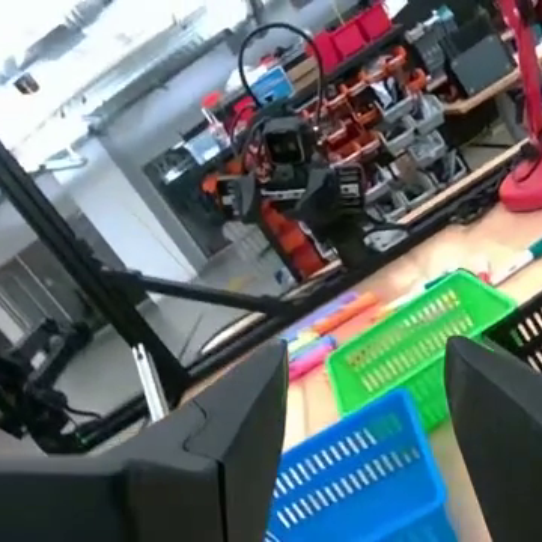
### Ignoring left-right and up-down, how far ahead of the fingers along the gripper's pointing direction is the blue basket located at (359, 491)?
Estimated 184 mm.

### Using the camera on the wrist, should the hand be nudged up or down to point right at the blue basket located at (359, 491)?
I'd say down.

